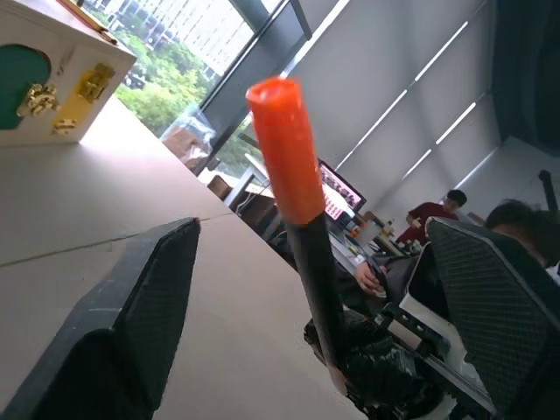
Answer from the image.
Give me the direct distance from pixel 158,377 to pixel 451,267. Use meters. A rough figure will do. Number only.
0.08
What's the camera depth reading for pixel 332,356, in meters? A rough figure will do. Number only.
0.14
What distance is there between pixel 110,239 and pixel 438,371, in meters? A rough figure will do. Number only.
0.29
